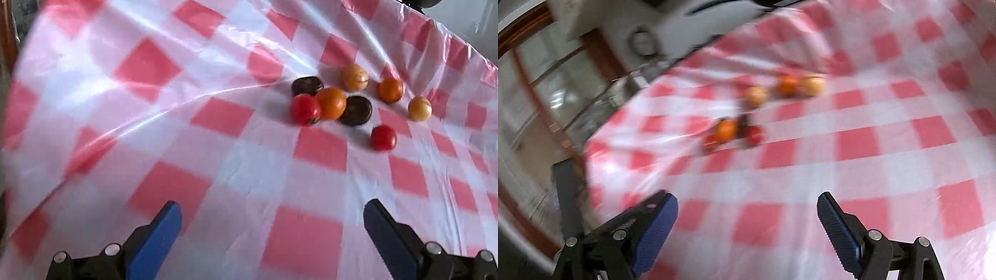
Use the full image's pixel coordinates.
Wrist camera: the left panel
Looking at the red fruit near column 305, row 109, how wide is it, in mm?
About 33 millimeters.
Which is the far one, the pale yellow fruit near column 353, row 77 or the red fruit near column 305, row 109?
The pale yellow fruit.
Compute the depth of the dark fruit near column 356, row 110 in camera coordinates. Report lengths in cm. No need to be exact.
About 26 centimeters.
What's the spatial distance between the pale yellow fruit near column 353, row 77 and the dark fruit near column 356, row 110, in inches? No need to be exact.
About 3 inches.
